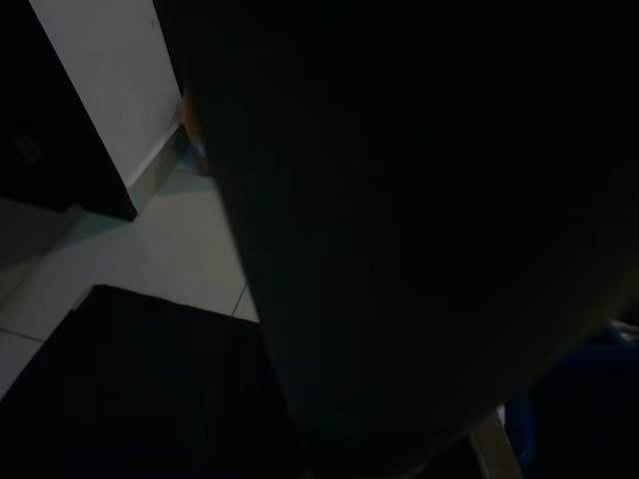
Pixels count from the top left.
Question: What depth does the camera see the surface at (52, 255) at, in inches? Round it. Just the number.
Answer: 39

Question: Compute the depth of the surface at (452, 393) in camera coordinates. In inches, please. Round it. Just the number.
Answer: 2

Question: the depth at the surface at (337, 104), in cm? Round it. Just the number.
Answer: 4

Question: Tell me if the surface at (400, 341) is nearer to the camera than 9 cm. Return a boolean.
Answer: true

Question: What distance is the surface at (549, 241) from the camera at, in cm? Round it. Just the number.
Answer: 4

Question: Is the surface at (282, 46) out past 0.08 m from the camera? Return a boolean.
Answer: false

